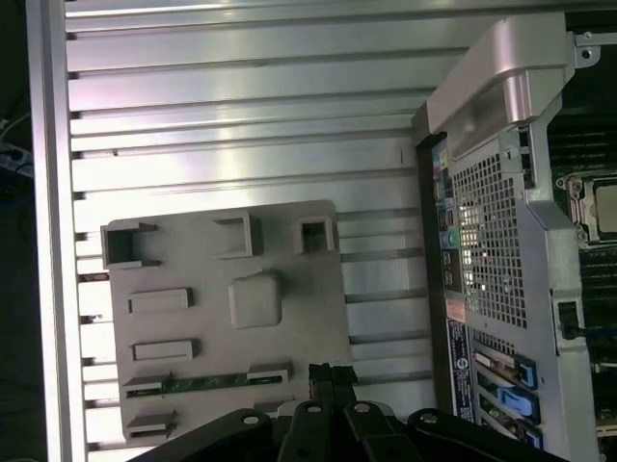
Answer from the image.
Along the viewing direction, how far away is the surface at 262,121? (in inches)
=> 14.7 inches.
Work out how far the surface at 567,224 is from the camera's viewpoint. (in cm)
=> 20.3 centimeters.
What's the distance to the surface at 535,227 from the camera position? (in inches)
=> 8.2 inches.
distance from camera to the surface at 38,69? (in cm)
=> 36.9 centimeters.
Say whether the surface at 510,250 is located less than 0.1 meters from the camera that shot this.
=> Nope.
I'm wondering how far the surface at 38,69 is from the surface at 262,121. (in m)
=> 0.226 meters.
